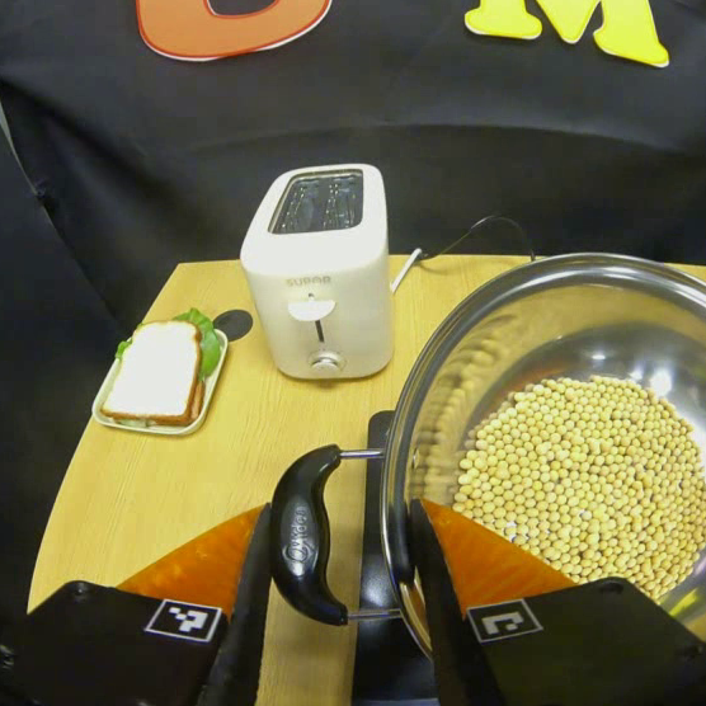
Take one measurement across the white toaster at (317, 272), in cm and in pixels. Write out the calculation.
Actual size ≈ 10.6 cm
Opposite edges: (246, 277), (386, 268)
Size in pixels = √((386 − 246)² + (277 − 268)²) = 140 px
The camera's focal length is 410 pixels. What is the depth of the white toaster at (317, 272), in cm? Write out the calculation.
Depth = focal length × actual size ÷ size in pixels = 410 × 10.6 ÷ 140 = 31.0 cm
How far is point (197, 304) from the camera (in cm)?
49.7
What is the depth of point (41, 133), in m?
0.416
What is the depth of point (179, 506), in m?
0.289
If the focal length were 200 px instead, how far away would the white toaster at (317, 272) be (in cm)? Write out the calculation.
Depth = focal length × actual size ÷ size in pixels = 200 × 10.6 ÷ 140 = 15.1 cm
